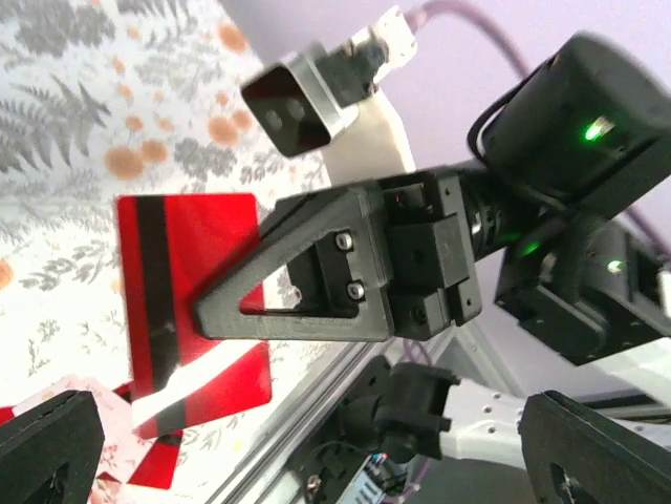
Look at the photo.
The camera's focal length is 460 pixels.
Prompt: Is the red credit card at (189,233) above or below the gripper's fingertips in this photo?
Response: above

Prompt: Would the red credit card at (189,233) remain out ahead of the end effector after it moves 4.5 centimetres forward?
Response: yes

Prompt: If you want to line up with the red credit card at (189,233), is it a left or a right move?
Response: left

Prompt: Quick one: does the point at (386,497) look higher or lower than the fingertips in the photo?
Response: lower

